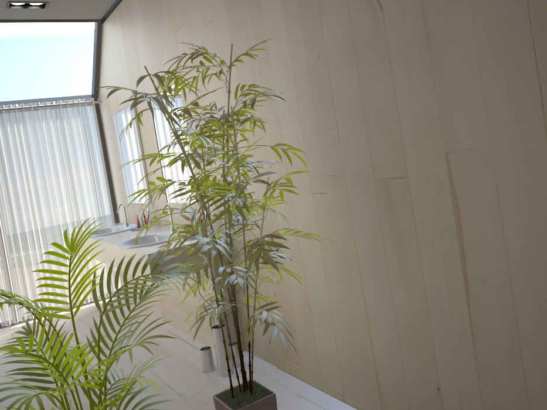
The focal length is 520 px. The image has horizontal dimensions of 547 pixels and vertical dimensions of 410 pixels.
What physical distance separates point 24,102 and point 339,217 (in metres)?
4.06

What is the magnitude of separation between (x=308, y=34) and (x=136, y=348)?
2665mm

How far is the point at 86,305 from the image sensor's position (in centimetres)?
539

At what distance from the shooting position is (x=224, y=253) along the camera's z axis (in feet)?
6.04

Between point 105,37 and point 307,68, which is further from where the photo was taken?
point 105,37

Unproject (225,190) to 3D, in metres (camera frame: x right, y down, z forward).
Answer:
(-0.19, -0.06, 2.09)

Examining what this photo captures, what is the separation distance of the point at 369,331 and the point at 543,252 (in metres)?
0.96

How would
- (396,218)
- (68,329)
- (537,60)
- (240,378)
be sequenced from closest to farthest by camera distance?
(537,60) → (396,218) → (240,378) → (68,329)

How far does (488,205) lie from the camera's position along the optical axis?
1.68m

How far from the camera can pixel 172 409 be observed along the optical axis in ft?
9.25

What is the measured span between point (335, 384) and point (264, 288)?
0.69 meters

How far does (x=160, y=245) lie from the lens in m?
3.40

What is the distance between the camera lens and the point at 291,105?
2.50 meters

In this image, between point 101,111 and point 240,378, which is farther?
point 101,111

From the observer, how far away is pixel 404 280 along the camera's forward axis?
6.82 feet

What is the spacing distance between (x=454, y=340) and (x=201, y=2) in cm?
234

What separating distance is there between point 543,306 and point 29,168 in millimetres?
4761

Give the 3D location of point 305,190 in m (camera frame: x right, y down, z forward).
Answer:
(0.15, -0.07, 2.54)

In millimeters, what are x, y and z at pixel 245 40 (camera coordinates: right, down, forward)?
(-151, -886, 2735)

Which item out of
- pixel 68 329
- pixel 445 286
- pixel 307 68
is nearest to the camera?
pixel 445 286

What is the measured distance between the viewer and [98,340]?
1.86 metres

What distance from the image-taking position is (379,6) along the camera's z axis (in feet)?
6.22
